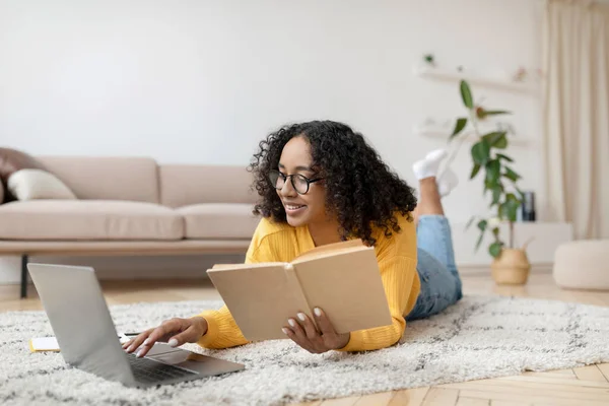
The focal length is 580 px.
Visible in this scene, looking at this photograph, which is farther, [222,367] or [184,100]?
[184,100]

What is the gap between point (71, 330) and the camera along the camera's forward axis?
41.1 inches

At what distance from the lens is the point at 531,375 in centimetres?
118

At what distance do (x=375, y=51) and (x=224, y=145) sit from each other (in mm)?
1396

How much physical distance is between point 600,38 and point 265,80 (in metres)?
3.05

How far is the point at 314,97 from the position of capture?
419 cm

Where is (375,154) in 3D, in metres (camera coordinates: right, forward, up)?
(0.17, 1.43, 0.12)

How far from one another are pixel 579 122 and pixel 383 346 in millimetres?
4361

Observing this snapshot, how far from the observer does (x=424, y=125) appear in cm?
445

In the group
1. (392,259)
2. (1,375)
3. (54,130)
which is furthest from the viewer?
(54,130)

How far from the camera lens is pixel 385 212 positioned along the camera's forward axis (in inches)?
53.9

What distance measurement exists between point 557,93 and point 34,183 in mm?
4029

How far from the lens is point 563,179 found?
478 centimetres

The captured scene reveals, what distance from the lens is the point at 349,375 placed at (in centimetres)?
108

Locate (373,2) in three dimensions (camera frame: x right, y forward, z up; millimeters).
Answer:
(519, 4379, 1519)

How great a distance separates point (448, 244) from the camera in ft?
6.94

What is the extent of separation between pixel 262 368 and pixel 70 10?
10.5ft

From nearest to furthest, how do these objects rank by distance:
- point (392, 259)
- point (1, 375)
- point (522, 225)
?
point (1, 375) → point (392, 259) → point (522, 225)

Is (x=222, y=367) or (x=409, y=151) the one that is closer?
(x=222, y=367)

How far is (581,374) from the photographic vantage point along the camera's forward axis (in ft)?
3.97

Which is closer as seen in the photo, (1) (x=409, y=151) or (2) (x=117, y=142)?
(2) (x=117, y=142)

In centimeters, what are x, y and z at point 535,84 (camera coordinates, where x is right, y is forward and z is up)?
(193, 483, 99)

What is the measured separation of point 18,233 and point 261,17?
2270mm
